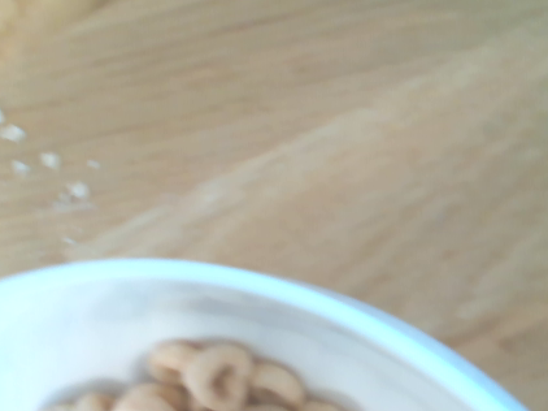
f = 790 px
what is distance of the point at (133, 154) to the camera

about 18.6 cm

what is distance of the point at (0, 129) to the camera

about 19.6 cm

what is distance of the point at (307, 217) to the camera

about 17.3 cm

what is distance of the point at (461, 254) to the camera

about 16.3 cm

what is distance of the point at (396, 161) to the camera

about 17.0 cm

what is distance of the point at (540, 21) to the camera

about 16.7 cm

